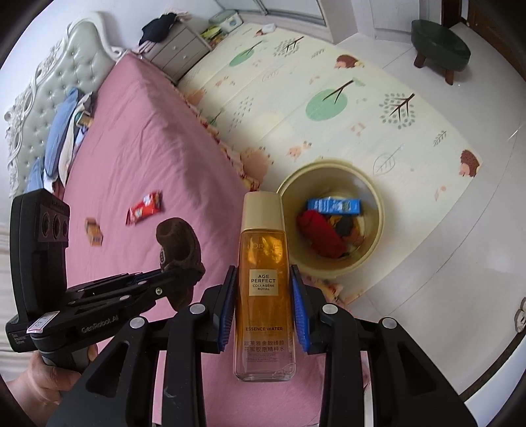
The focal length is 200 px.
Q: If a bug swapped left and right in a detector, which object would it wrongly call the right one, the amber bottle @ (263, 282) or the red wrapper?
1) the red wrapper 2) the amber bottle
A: 1
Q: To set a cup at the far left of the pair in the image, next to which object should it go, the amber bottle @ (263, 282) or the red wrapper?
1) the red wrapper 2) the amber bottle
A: 1
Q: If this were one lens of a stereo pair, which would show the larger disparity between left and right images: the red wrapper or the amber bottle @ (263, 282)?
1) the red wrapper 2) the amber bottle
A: 2
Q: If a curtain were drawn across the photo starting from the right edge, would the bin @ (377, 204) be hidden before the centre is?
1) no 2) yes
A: 2
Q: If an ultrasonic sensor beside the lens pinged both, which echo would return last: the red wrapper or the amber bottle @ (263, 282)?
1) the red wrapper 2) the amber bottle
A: 1
